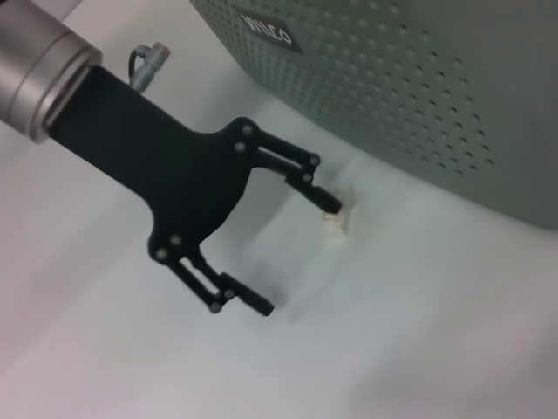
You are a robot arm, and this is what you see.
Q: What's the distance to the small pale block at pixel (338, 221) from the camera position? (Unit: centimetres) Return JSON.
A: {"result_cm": 33.0}
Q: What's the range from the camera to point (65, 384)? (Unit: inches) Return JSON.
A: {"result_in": 14.8}
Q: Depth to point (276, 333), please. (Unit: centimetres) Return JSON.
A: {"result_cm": 31.2}
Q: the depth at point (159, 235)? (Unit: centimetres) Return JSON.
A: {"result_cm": 25.0}
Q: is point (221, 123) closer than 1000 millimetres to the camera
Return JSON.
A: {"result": true}
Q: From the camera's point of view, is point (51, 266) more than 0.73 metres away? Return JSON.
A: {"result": false}
